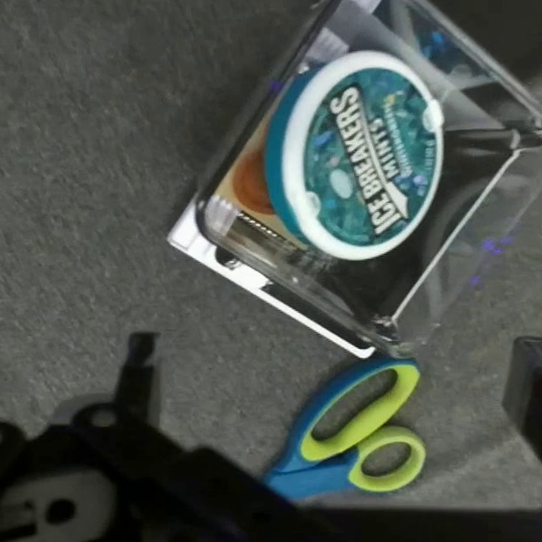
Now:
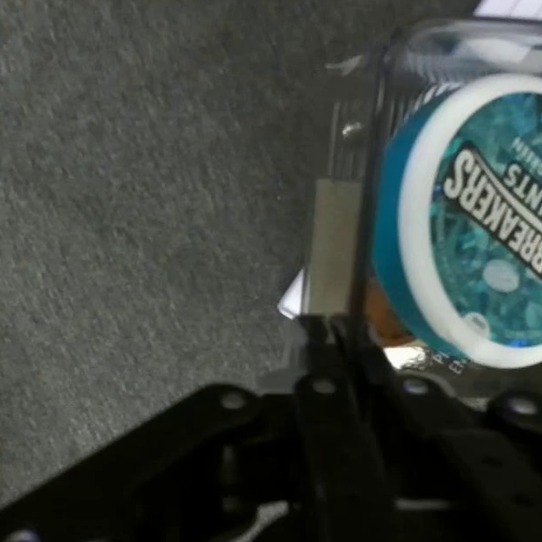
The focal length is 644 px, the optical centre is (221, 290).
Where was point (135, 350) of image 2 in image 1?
[79, 314]
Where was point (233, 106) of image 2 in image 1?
[142, 106]
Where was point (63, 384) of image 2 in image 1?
[19, 351]
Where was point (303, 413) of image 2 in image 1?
on the gripper
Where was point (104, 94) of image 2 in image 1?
[32, 103]
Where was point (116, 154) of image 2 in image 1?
[46, 153]
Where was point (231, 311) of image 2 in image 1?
[155, 271]
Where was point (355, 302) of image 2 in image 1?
moved
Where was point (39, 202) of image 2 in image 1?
out of view
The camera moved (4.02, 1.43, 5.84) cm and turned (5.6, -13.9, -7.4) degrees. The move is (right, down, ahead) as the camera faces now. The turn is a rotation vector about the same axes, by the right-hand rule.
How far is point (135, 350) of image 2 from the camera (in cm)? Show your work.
Same point in image 1: (79, 314)
Lens distortion: small
Without the rotation = (79, 314) rotated by (-5.6, 13.9, 7.4) degrees = (231, 368)
Shift in x = 231 - 135 = 96 px
Pixels from centre = 231 - 221 = 10 px
Depth = (focal length × move right - pixels from centre × move ahead) / shift = (644 × 4.02 - 10 × 5.84) / 96 = (2588.88 - 58.4) / 96 = 2530.48 / 96 = 26.4 cm
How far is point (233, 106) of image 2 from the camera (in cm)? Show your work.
Same point in image 1: (142, 106)
Lens distortion: small
Without the rotation = (142, 106) rotated by (-5.6, 13.9, 7.4) degrees = (319, 174)
Shift in x = 319 - 233 = 86 px
Pixels from centre = 319 - 221 = 98 px
Depth = (focal length × move right - pixels from centre × move ahead) / shift = (644 × 4.02 - 98 × 5.84) / 86 = (2588.88 - 572.32) / 86 = 2016.56 / 86 = 23.4 cm
